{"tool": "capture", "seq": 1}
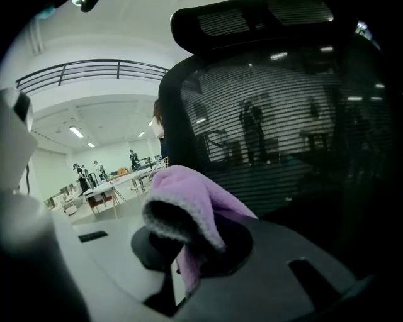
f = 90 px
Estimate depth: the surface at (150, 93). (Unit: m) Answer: 1.96
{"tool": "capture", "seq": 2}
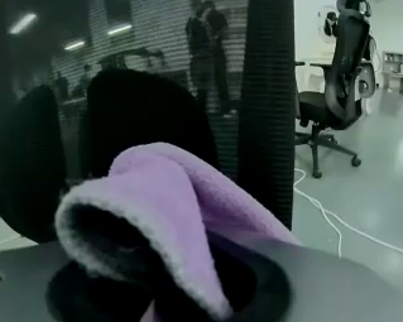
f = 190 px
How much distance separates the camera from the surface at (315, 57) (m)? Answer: 2.30
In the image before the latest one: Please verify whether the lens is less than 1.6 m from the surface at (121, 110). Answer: No
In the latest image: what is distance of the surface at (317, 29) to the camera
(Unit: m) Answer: 2.15
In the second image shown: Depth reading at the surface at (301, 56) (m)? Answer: 2.35
